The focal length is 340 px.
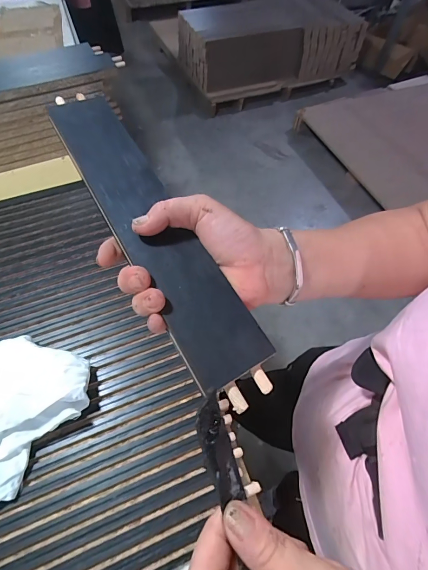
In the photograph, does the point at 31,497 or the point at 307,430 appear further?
the point at 307,430

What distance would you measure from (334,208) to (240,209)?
0.487 metres

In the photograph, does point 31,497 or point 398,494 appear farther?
point 31,497

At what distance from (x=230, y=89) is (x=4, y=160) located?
185.0cm

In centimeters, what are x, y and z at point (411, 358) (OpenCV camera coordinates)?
(13.4, 4.7, 24.4)

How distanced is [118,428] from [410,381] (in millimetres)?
259

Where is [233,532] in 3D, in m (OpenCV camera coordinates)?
(0.009, 0.122, 0.187)

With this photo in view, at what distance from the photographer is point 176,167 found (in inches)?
72.70

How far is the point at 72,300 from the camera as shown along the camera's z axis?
407mm

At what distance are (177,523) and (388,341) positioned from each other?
0.235 m

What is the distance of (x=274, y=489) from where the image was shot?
109.7 centimetres

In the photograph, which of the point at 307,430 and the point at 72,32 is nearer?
the point at 307,430

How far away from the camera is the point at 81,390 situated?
328mm

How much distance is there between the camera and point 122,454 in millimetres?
335

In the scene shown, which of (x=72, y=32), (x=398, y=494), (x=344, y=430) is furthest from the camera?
(x=72, y=32)

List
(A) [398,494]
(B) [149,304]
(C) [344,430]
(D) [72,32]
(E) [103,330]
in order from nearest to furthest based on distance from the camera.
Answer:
1. (B) [149,304]
2. (A) [398,494]
3. (C) [344,430]
4. (E) [103,330]
5. (D) [72,32]

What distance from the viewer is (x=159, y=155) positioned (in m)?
1.845

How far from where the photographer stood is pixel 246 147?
6.324 ft

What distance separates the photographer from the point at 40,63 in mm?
533

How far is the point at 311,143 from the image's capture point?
1889 millimetres

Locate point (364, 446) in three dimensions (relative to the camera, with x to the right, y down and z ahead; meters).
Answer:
(0.132, 0.138, 0.324)

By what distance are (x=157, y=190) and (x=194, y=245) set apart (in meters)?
0.062

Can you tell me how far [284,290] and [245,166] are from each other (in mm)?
1760
